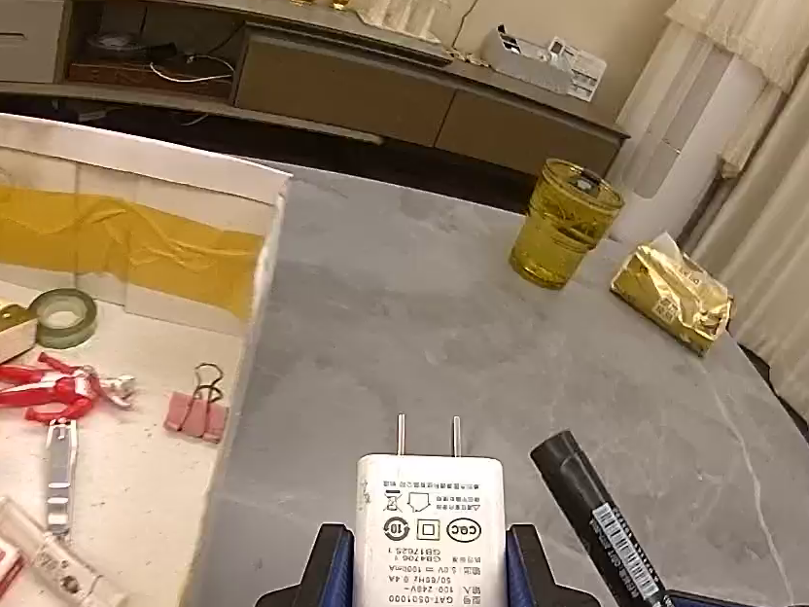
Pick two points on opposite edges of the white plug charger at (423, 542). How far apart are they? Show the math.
True size ≈ 3.0 cm
Edge pixels: (354, 542), (505, 544)
Size in pixels = √((505 - 354)² + (544 - 542)²) = 151 px
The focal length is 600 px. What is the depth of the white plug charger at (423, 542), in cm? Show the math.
Distance = focal length · true size / size in pixels = 600 · 3.0 / 151 = 11.9 cm
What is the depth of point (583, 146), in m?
1.70
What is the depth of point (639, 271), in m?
0.62
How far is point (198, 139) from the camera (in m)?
1.53
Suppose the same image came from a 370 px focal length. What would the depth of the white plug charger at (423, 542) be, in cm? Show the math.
Distance = focal length · true size / size in pixels = 370 · 3.0 / 151 = 7.4 cm
